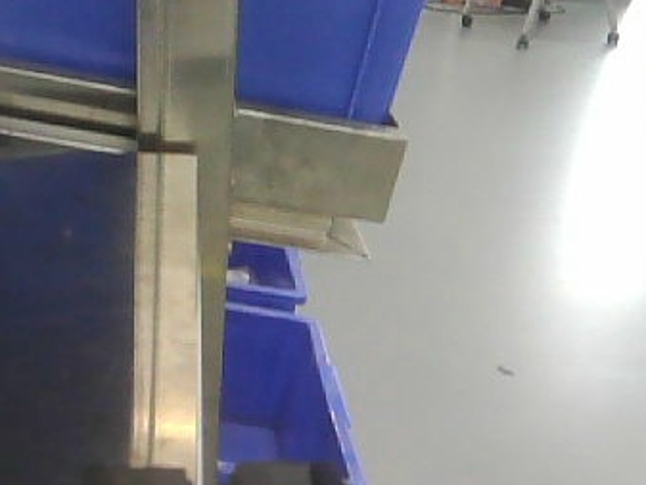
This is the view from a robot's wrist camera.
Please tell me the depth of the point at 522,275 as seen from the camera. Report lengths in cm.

243.0 cm

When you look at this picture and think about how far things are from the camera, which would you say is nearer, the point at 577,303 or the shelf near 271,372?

the shelf near 271,372

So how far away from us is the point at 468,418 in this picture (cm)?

183.8 cm

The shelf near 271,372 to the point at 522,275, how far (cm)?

127.6 cm

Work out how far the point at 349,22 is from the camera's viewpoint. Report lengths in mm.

690 mm

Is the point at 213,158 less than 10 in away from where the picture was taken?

no

